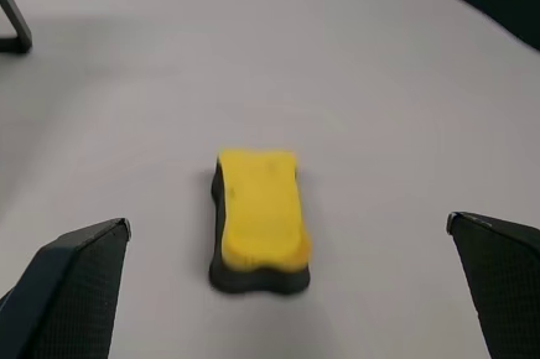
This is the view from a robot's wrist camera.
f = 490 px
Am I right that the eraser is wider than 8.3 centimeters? No.
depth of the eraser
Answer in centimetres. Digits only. 19.4
